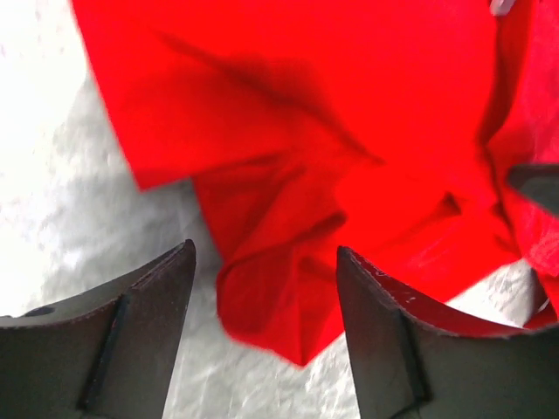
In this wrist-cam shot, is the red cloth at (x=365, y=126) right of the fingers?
Yes
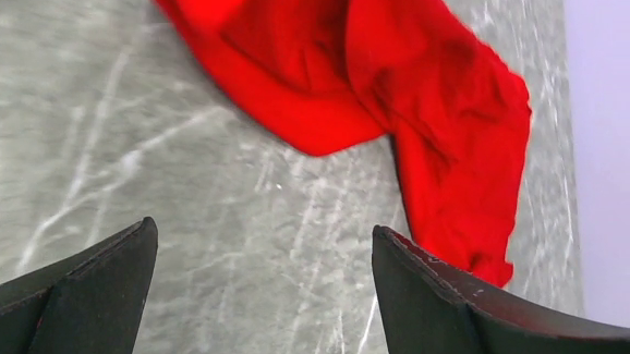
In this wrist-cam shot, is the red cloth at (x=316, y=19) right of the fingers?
Yes
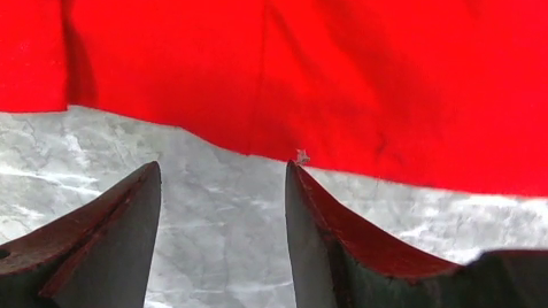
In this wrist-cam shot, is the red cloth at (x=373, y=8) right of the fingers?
Yes
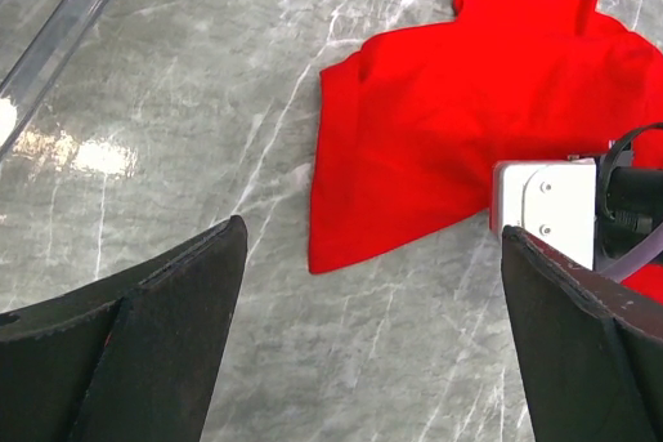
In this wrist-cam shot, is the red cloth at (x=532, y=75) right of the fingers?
Yes
